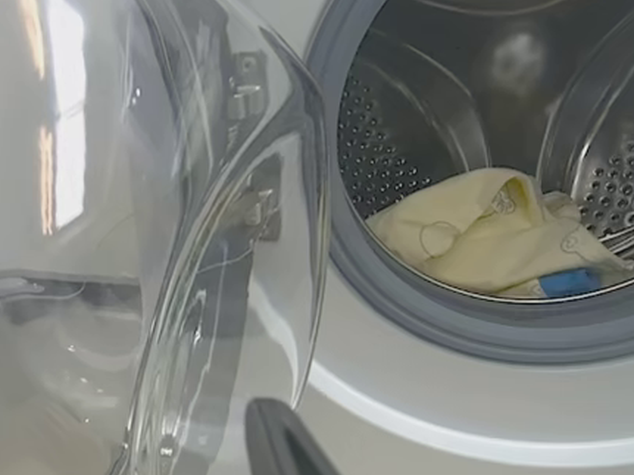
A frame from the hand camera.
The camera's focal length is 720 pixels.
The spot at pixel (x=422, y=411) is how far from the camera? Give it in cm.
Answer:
61.3 centimeters
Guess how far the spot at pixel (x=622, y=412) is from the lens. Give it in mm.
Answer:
594 millimeters
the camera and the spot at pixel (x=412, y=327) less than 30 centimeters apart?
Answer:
No
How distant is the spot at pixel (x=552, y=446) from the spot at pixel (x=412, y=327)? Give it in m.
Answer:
0.136 meters
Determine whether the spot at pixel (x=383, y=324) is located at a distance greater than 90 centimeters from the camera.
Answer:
No
